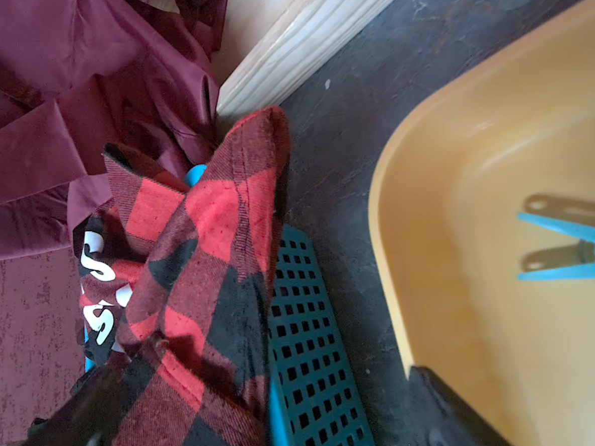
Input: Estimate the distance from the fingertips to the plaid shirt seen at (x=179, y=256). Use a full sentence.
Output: The gap between the jaw tips and the plaid shirt is about 4 inches.
